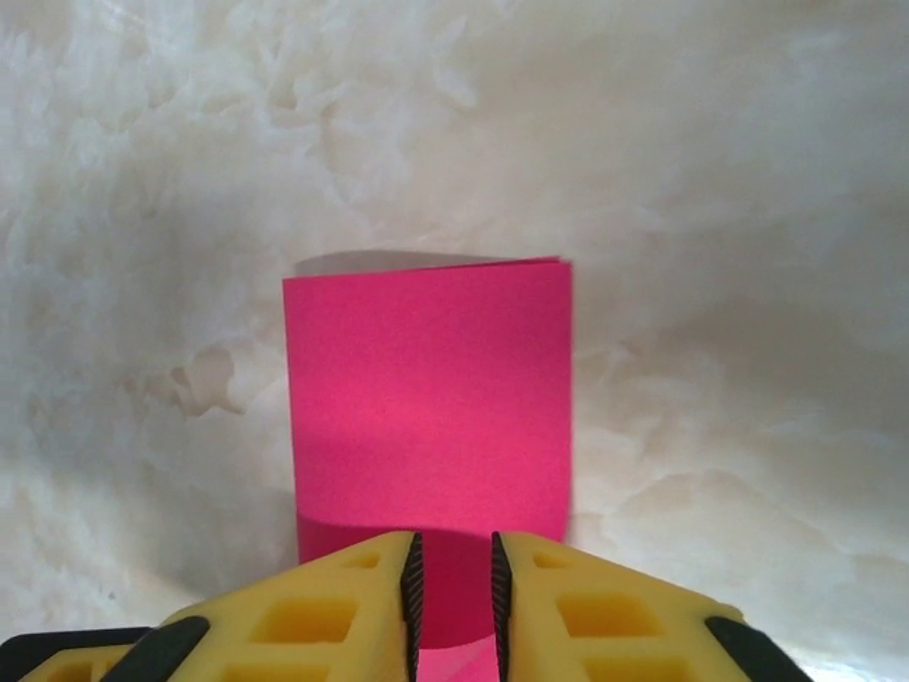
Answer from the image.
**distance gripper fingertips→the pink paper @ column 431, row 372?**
7.1 cm

